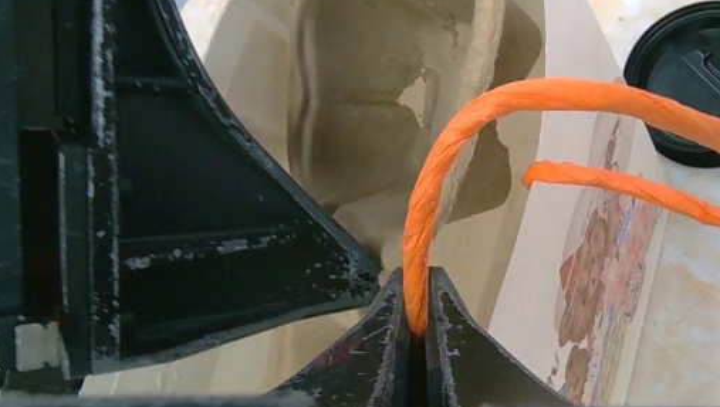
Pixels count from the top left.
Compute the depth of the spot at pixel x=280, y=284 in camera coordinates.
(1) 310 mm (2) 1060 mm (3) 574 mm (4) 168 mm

(4)

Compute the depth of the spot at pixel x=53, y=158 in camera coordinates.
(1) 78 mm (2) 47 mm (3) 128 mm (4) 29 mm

(3)

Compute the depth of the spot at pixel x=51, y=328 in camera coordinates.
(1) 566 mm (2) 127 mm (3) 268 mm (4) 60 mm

(2)

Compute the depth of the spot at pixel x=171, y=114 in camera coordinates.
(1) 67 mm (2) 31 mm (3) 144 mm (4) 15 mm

(3)

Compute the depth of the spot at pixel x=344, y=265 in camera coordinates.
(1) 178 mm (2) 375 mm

(1)

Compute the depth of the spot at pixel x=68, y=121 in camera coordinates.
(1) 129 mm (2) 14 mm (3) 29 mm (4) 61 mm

(1)

